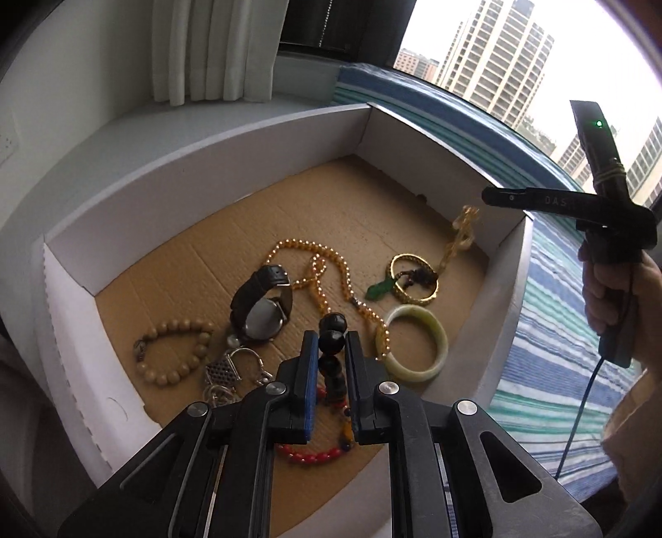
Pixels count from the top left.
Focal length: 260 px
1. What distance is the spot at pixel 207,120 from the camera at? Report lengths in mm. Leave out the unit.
423
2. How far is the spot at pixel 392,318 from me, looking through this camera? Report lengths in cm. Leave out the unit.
24.4
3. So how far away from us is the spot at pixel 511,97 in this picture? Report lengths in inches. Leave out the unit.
19.0
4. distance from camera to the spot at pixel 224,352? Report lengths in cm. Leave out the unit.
18.9
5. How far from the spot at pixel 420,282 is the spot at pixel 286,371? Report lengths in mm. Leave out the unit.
233
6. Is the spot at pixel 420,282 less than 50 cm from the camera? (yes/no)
Yes
